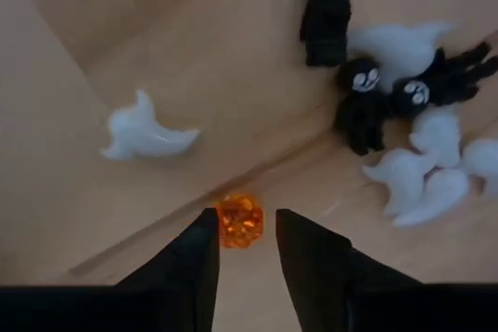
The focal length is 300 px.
To bring the tool in line with the lone white ghost, nudge it left.
Along the gripper's pointing direction, the orange trinket lies ahead of the fingertips by 10 mm.
The left-right offset of the orange trinket with respect to the end effector is 4 mm to the left.
The distance from the camera to the lone white ghost is 111 mm.
